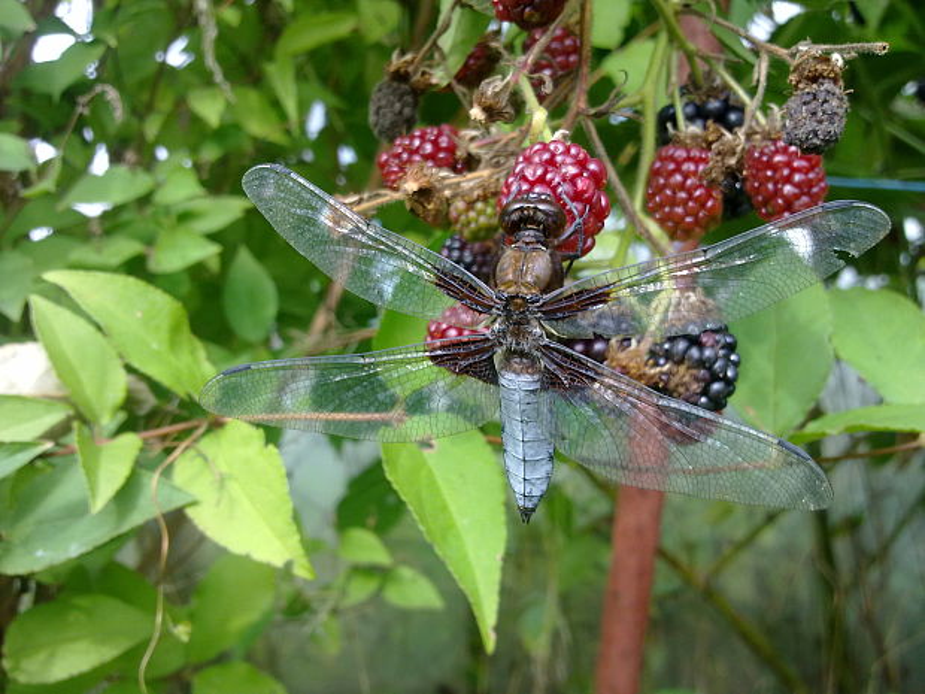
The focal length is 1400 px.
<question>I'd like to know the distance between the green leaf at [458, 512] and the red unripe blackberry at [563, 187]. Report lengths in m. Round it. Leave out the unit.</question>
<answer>0.04</answer>
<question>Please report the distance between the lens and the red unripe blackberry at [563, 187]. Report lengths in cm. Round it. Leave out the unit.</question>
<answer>14</answer>
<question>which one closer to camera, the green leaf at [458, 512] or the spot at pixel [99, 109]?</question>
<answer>green leaf at [458, 512]</answer>
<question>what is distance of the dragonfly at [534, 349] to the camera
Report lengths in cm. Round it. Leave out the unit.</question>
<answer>15</answer>
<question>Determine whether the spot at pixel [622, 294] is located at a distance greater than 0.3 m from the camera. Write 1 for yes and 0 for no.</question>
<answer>0</answer>
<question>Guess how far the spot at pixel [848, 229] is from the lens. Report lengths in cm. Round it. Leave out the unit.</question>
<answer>14</answer>
